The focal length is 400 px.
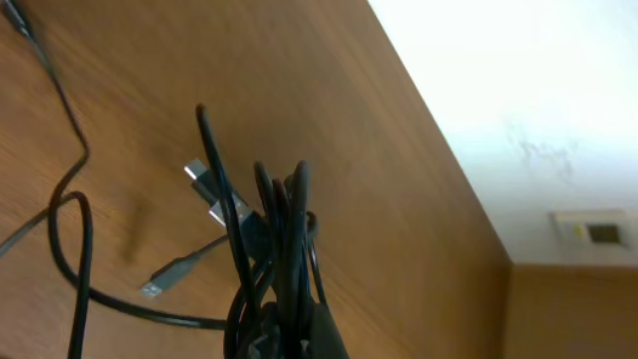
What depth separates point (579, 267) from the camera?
3.243 ft

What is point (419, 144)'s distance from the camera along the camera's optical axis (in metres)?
0.696

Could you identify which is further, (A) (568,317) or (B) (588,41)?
(A) (568,317)

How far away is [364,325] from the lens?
1.703 feet

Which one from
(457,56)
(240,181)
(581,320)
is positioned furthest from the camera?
(581,320)

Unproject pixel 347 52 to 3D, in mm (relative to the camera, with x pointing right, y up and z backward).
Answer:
(39, 176, -551)

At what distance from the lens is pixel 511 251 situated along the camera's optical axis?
1042mm

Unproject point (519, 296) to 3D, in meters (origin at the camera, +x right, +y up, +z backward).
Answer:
(0.519, -0.303, -1.022)

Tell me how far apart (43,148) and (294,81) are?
27.2 centimetres

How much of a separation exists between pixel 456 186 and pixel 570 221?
0.938 feet

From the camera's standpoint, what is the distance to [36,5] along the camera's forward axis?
0.852 ft

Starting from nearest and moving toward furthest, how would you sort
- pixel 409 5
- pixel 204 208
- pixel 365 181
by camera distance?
pixel 204 208, pixel 365 181, pixel 409 5

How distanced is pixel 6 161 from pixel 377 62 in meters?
0.500

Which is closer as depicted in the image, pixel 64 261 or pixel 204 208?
pixel 64 261

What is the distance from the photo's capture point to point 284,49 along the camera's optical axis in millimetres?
450

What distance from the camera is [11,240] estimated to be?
9.28 inches

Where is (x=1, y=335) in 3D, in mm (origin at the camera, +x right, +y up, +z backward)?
(-191, -94, -227)

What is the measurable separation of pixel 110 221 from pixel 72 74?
0.354 feet

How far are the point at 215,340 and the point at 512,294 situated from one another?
0.926m

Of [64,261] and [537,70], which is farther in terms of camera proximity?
[537,70]

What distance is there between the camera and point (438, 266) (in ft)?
2.332

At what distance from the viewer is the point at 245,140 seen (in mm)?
392

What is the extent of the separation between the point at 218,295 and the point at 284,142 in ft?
0.578
